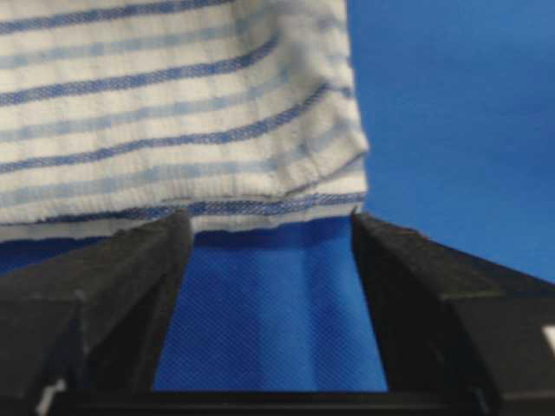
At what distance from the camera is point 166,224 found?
5.73 inches

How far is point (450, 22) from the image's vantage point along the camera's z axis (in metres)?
0.215

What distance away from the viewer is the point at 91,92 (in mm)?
193

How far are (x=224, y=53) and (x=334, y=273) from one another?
0.291ft

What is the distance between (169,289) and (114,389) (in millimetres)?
30

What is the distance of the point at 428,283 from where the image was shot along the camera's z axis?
3.98 inches

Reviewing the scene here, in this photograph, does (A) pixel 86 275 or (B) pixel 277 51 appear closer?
(A) pixel 86 275

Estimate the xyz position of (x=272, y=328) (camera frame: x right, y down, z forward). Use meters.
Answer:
(0.002, 0.041, 0.182)

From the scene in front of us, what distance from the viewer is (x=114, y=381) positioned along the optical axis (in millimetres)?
122

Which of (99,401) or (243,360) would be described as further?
(243,360)

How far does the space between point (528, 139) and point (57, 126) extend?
0.171 metres

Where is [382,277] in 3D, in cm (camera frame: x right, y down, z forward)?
(2.8, 1.8, 13.2)

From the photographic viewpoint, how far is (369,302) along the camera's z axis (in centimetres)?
14.4

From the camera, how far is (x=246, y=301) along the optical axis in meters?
0.183

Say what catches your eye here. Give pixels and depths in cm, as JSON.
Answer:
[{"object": "towel", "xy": [174, 113], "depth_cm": 19.2}]

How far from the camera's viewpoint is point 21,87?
7.53 inches

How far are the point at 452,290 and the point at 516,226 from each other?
117mm
